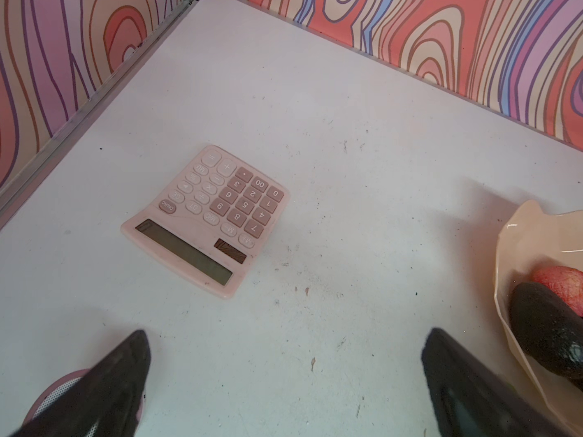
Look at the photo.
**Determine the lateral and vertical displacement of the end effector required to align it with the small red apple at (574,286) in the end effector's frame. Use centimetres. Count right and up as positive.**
33.5, -14.6

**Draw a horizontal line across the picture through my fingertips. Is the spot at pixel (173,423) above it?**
no

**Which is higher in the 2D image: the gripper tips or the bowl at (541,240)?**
the bowl at (541,240)

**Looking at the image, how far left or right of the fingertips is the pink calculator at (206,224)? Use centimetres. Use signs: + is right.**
-7.7

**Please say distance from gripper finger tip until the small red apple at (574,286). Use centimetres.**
40.4

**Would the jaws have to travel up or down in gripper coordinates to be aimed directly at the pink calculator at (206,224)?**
down

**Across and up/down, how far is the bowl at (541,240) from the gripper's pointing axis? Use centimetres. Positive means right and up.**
34.1, -12.9

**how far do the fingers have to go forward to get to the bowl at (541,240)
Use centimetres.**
23.0

